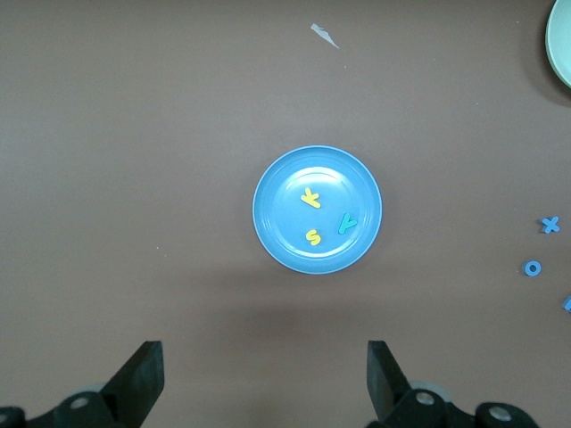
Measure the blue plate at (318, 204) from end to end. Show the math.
Real size: about 19.7 cm
Edge pixels: (252, 209), (381, 209)
Size in the image = 381 - 252 = 129 px
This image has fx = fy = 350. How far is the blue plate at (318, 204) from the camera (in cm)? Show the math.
Distance from the camera = focal length * real size / size in the image = 350 * 19.7 / 129 = 53.4 cm
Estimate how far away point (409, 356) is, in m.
0.569
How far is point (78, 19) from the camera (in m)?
0.542
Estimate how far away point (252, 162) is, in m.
0.552
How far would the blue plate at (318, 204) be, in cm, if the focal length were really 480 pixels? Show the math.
Distance from the camera = focal length * real size / size in the image = 480 * 19.7 / 129 = 73.3 cm
